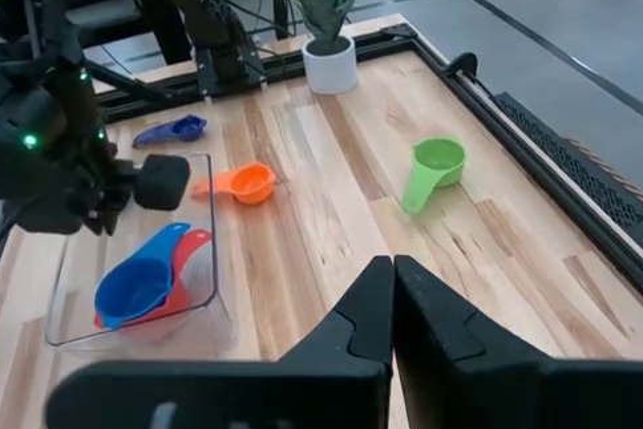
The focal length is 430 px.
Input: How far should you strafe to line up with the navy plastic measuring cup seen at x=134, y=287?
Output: 23.9 centimeters left
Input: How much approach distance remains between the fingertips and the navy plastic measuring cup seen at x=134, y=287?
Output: 29.8 centimeters
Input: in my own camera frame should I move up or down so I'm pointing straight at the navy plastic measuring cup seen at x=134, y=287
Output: Down
